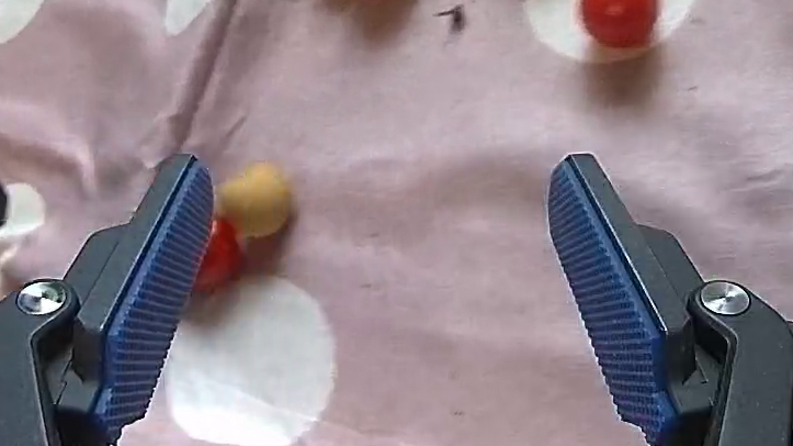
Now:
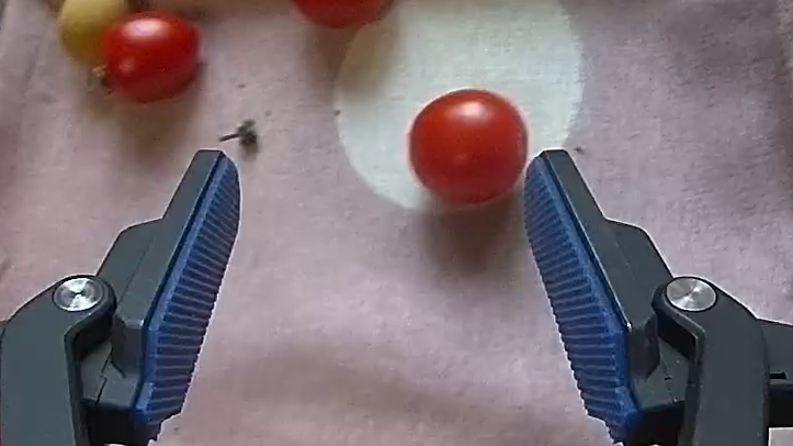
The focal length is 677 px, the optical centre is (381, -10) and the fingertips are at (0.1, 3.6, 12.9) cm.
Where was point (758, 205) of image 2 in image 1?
out of view
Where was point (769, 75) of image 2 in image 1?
out of view
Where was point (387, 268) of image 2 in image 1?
[556, 101]
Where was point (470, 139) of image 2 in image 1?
out of view
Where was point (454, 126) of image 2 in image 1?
out of view
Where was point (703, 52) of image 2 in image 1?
out of view
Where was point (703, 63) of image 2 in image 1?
out of view
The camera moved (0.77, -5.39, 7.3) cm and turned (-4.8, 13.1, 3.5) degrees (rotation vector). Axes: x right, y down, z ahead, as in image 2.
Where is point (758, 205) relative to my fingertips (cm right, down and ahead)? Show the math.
Match in image 1: out of view, so can't triangulate
Depth by eye: about 13.5 cm
Right of the camera: about 8.8 cm
Down from the camera: about 5.0 cm
From the fingertips = (right, down, depth) - fingertips = (8.8, 5.0, 13.5) - (0.1, 3.6, 12.9) = (8.7, 1.4, 0.6) cm
Is that point where the fingertips would close? no
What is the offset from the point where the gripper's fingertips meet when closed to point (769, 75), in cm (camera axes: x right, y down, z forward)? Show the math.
Match in image 1: out of view, so can't triangulate
Depth by eye: about 14.1 cm
Right of the camera: about 9.2 cm
Down from the camera: about 2.0 cm
From the fingertips = (right, down, depth) - fingertips = (9.2, 2.0, 14.1) - (0.1, 3.6, 12.9) = (9.1, -1.6, 1.2) cm
Is that point where the fingertips would close? no
